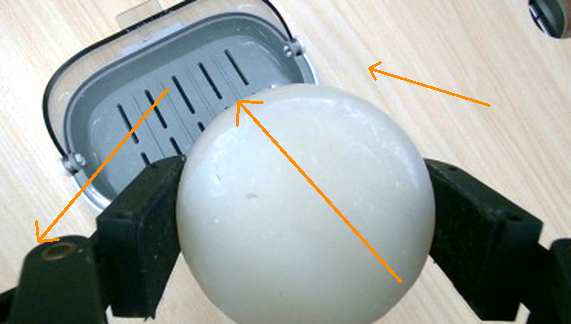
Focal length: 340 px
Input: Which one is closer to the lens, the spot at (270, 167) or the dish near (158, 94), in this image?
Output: the spot at (270, 167)
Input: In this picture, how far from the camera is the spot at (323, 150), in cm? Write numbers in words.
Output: eight centimetres
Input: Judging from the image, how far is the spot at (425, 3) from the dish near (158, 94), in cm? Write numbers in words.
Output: nineteen centimetres
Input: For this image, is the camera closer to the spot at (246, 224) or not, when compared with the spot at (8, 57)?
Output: yes
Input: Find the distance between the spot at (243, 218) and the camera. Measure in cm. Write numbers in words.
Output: eight centimetres
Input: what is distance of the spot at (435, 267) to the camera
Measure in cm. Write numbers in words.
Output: twenty-three centimetres
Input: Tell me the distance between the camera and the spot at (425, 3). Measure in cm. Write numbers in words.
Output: twenty-four centimetres
